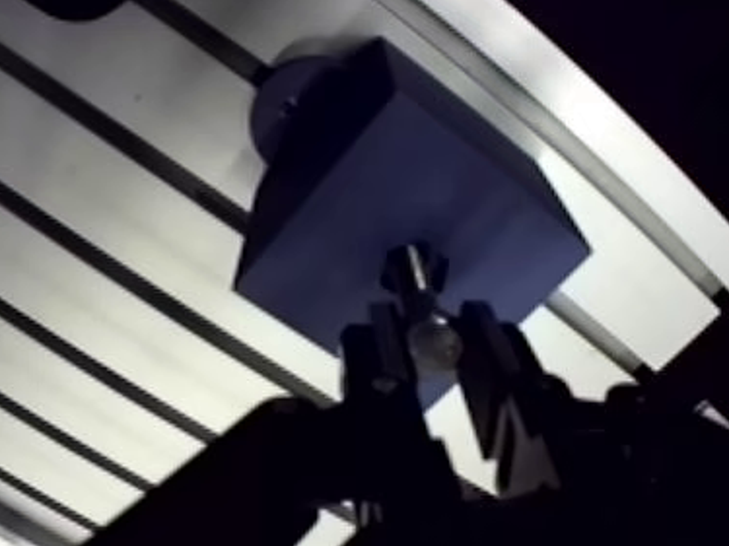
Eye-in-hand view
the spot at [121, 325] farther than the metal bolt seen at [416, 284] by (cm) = 10.7
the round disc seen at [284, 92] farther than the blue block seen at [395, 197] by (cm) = 4.6
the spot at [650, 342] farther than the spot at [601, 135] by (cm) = 4.8
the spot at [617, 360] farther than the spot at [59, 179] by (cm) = 5.8
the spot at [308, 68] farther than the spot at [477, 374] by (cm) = 8.2
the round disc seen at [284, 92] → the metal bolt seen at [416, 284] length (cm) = 9.0
